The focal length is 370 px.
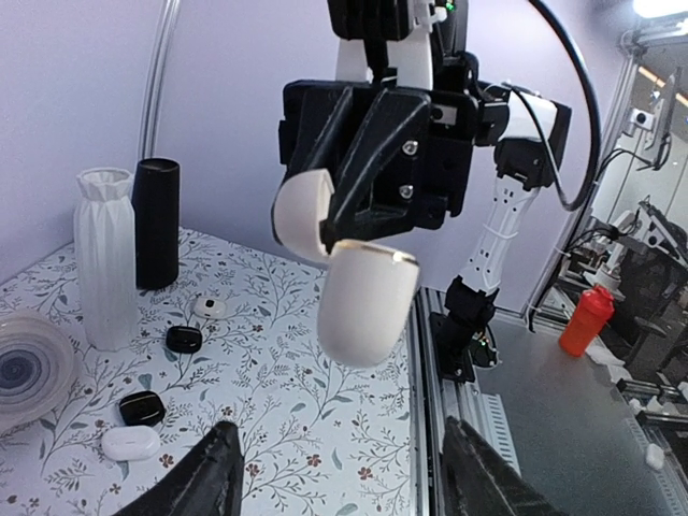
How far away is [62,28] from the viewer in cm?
41.0

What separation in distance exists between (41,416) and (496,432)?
2.028 feet

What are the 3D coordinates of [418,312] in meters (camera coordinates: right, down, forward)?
(0.168, 0.127, 0.772)

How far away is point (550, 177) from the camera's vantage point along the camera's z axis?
0.44m

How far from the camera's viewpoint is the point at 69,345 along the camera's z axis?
0.39 meters

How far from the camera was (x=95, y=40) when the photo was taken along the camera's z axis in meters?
0.50

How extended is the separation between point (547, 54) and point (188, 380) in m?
0.89

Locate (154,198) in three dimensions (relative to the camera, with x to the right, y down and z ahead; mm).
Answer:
(-290, -85, 516)

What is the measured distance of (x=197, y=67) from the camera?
71.9cm

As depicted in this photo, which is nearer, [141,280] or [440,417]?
[440,417]

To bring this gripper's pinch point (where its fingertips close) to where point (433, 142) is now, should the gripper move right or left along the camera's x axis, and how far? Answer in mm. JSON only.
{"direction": "right", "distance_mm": 44}

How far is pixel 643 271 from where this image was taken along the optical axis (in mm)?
1688

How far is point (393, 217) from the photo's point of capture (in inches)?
6.20

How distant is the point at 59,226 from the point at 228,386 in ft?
1.59

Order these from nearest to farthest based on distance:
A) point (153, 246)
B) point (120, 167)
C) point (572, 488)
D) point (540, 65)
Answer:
point (572, 488) < point (153, 246) < point (540, 65) < point (120, 167)

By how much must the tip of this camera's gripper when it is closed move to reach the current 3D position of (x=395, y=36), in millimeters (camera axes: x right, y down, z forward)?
(22, -142, 40)

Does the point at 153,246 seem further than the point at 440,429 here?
Yes

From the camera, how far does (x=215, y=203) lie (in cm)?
84.2

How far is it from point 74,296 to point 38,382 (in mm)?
203

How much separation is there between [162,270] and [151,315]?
3.46 inches

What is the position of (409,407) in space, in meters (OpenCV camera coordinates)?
(0.100, 0.226, 0.499)

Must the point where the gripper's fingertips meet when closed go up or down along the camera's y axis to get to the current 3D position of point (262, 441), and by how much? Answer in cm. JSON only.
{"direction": "down", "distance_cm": 17.0}

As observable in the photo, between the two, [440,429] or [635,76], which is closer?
[440,429]

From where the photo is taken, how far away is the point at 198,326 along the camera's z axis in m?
0.54

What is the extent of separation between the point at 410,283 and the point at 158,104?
889 millimetres

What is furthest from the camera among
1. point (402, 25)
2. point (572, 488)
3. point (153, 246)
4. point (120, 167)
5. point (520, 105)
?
point (120, 167)

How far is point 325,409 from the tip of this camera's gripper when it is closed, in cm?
40.0
